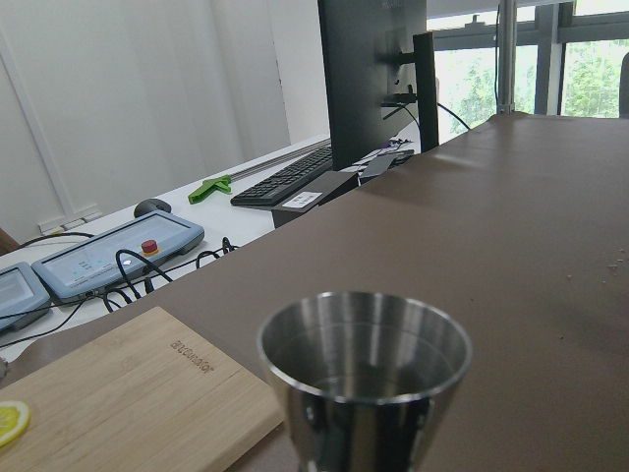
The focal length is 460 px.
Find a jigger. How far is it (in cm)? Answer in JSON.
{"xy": [366, 368], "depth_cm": 22.9}
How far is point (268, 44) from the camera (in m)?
2.15
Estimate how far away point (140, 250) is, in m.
0.92
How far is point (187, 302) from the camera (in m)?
0.57
